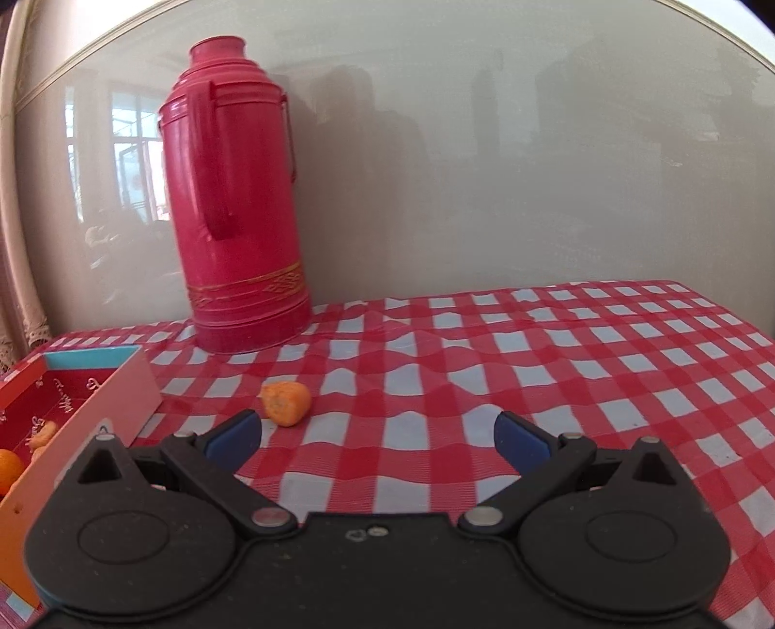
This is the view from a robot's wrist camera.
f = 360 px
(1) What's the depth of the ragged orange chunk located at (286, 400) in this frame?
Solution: 0.238m.
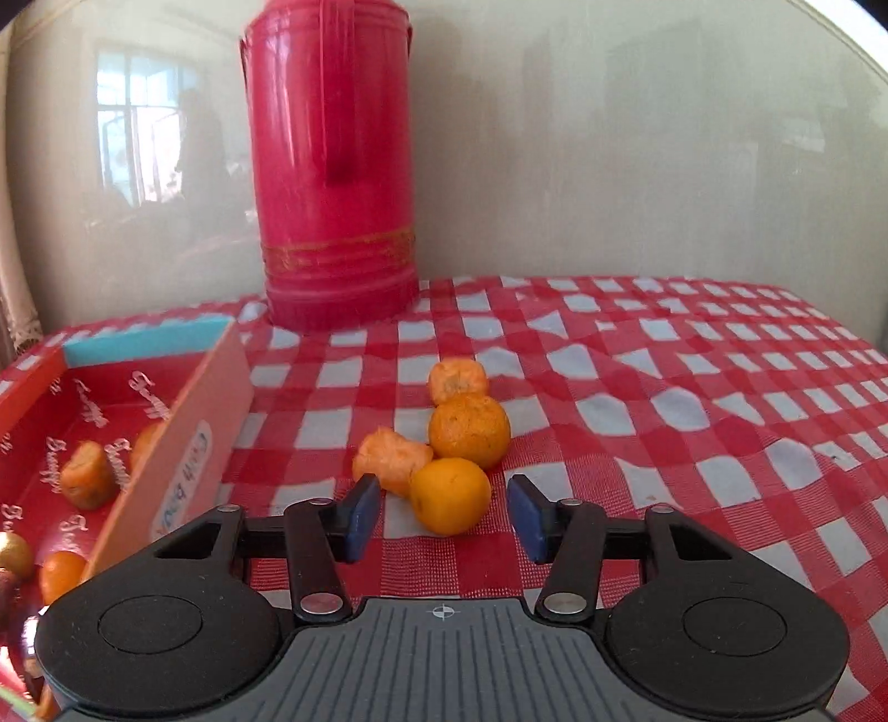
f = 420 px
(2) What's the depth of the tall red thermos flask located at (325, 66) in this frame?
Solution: 0.222m.
